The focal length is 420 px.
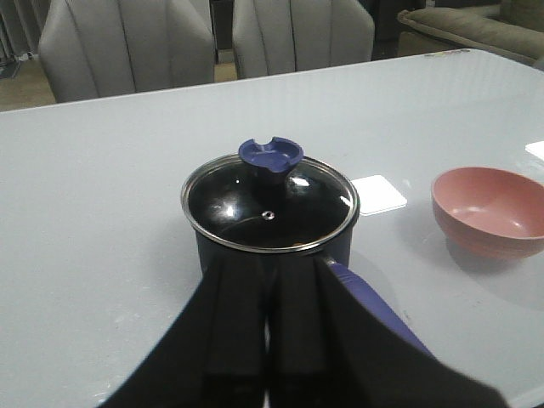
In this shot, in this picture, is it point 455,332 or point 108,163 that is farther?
point 108,163

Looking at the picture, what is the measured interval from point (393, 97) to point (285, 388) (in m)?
0.830

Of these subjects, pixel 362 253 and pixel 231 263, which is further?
pixel 362 253

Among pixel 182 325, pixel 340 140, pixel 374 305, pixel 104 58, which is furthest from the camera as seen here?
pixel 104 58

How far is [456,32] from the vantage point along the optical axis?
1.612 m

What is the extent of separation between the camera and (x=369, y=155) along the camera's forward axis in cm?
65.4

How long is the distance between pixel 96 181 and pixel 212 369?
580 millimetres

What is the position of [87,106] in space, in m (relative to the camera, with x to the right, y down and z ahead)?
(-0.361, -0.153, 0.820)

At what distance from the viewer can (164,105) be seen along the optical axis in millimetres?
822

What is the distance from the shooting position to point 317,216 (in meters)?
0.379

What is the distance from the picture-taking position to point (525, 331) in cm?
38.0

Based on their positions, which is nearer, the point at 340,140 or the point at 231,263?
the point at 231,263

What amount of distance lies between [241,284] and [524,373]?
0.354m

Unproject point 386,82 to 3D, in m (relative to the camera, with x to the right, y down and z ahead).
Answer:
(0.248, -0.223, 0.912)

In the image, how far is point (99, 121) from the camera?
765 mm

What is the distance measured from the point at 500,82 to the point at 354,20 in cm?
58.2

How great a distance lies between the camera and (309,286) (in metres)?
0.101

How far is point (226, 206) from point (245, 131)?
0.355m

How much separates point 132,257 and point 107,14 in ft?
3.335

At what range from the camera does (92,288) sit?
0.432m

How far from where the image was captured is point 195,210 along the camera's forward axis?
15.41 inches

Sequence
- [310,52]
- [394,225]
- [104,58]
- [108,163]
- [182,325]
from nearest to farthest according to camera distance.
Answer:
[182,325] < [394,225] < [108,163] < [104,58] < [310,52]

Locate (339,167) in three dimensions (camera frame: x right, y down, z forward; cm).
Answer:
(10.0, -2.7, 62.4)
